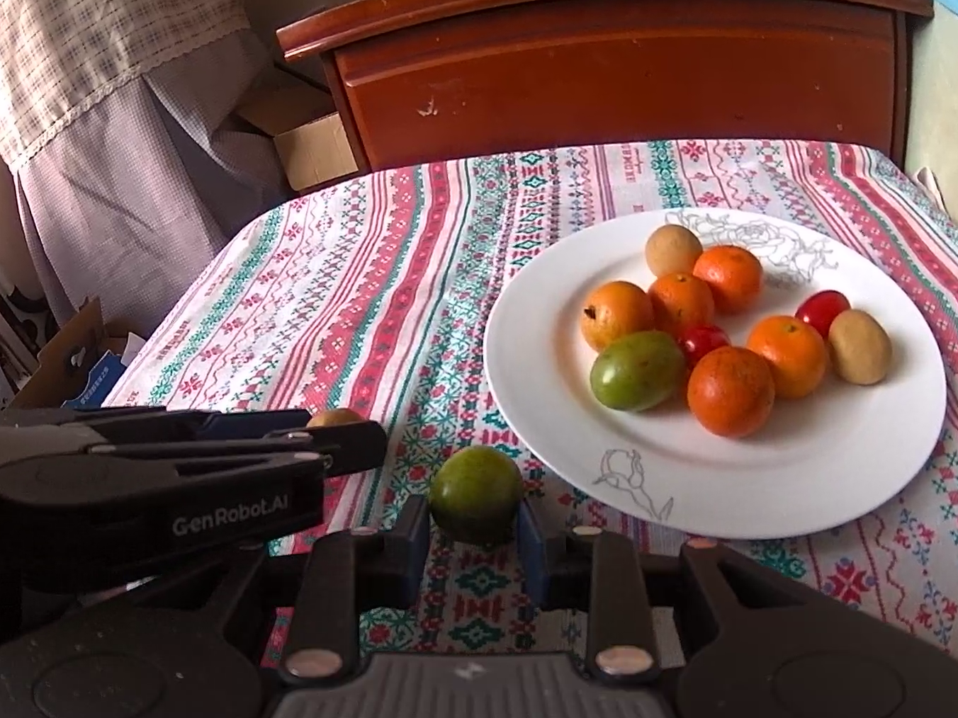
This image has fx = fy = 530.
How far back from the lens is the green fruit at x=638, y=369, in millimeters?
180 mm
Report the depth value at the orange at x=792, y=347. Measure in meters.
0.166 m
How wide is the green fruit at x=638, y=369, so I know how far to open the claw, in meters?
0.036 m
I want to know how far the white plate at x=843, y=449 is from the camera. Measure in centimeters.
15.1 cm
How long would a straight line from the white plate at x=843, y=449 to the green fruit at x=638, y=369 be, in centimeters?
8.3 cm
